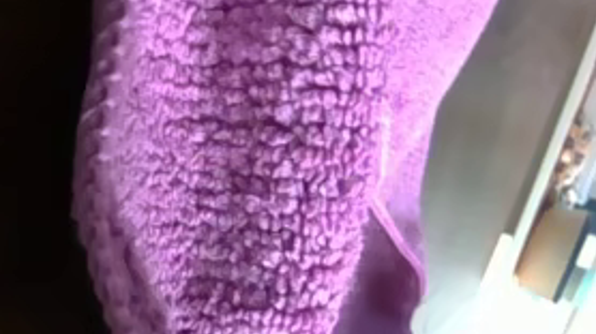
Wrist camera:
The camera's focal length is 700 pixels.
depth reading for the spot at pixel 277,298 ... 11.0cm
measured depth of the spot at pixel 344,191 ... 11.1cm
farther from camera (the spot at pixel 110,37 vs the spot at pixel 316,176) ... the spot at pixel 316,176
